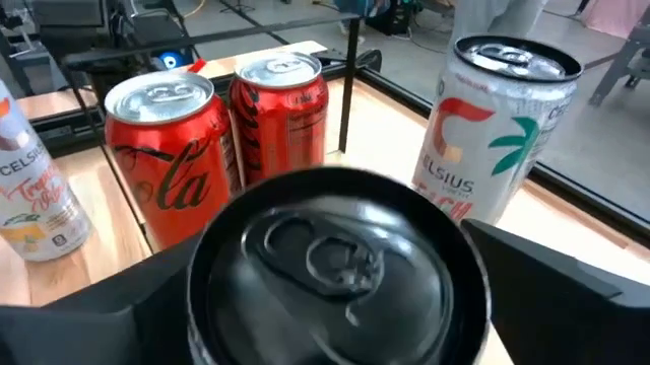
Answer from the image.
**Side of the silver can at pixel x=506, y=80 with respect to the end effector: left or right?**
right

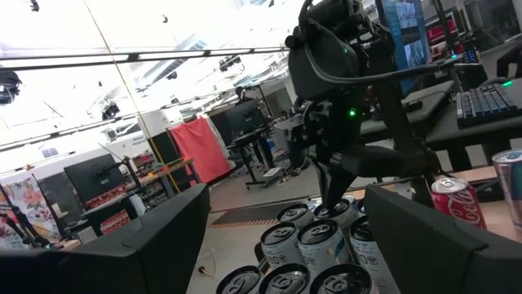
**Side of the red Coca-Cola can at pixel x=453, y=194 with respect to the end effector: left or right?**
right

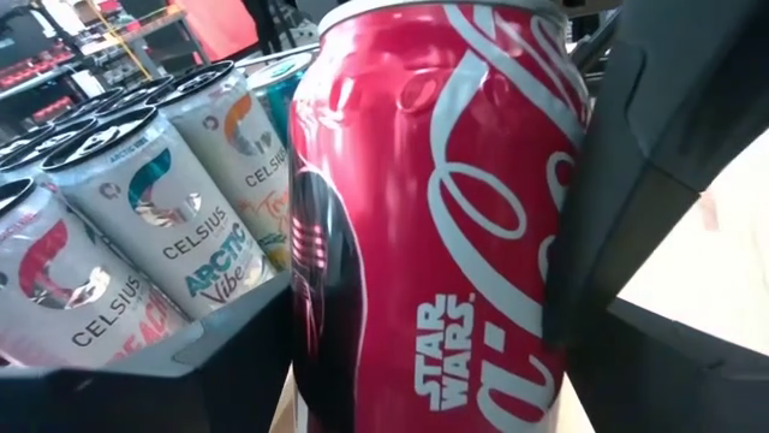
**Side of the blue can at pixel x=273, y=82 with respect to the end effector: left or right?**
left

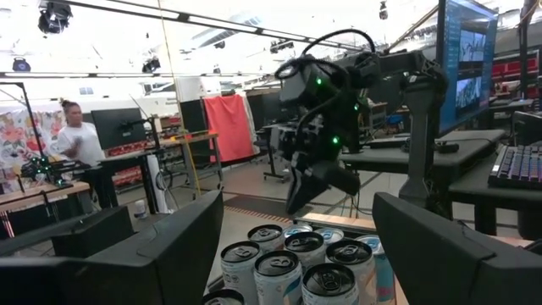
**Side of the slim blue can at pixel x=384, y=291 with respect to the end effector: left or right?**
right

